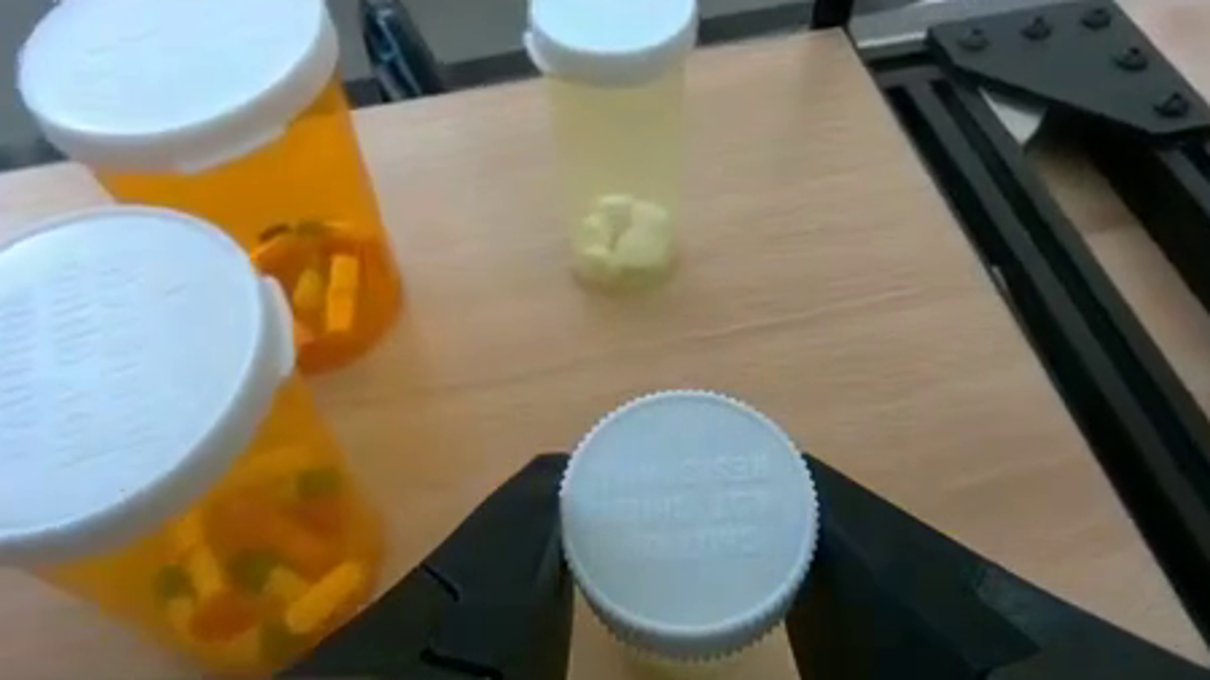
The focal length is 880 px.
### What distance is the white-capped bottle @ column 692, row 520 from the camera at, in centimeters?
approx. 7.9cm

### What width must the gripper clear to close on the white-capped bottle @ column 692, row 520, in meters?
approx. 0.024m

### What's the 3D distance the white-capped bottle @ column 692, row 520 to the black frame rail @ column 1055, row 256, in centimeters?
approx. 17.9cm

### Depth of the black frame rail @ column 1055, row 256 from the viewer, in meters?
approx. 0.219m

